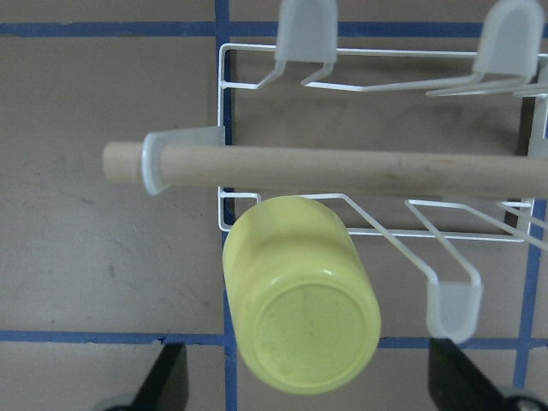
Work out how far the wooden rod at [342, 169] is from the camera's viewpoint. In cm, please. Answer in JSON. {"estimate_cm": 12.2}
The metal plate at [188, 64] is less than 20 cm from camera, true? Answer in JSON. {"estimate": null}
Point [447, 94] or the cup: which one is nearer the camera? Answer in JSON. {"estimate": "cup"}
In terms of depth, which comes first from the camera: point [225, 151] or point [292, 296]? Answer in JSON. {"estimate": "point [225, 151]"}
